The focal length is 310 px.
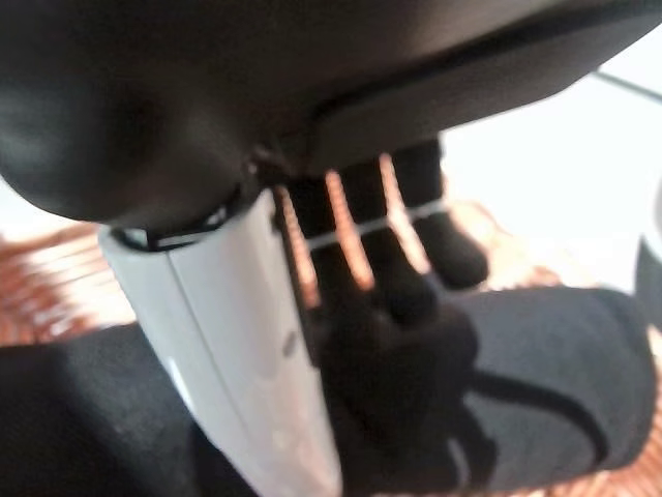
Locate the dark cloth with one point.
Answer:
[564, 352]

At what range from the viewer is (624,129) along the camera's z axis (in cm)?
43.1
